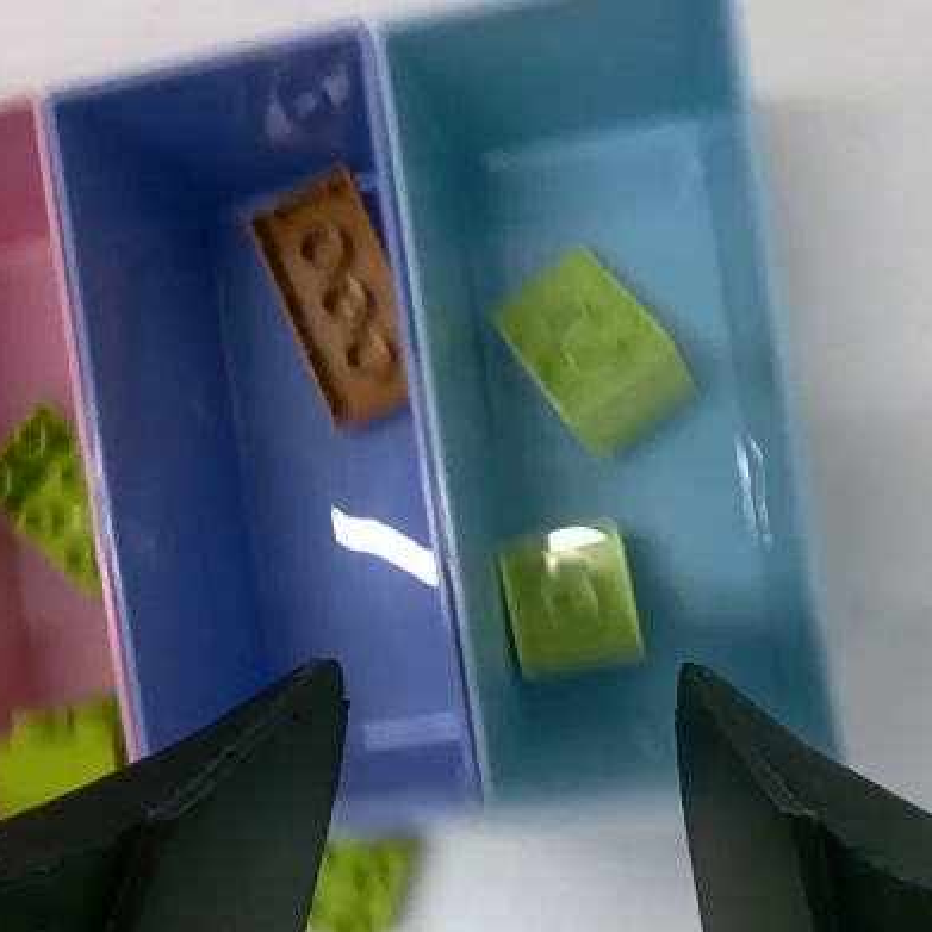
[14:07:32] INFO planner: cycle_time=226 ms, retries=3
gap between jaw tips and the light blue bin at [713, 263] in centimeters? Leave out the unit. 15.1
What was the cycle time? 226 ms
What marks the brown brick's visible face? a row of three round rings
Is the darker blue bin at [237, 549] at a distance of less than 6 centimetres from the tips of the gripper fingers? no
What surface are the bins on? a plain white surface
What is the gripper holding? The gripper isn't holding anything.
